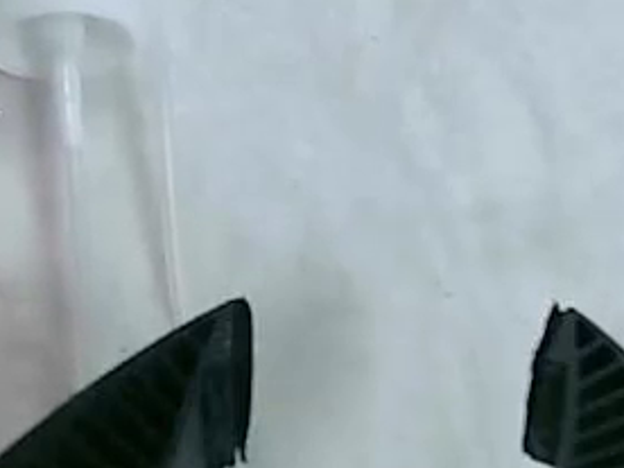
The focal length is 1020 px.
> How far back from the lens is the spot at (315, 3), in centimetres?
18.2 cm
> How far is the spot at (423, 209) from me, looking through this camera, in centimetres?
17.4 cm
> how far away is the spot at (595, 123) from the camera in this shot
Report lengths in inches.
7.0 in
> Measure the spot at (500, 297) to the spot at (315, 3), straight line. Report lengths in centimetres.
6.1 cm
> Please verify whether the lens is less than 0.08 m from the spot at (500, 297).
no
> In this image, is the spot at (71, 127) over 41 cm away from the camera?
no
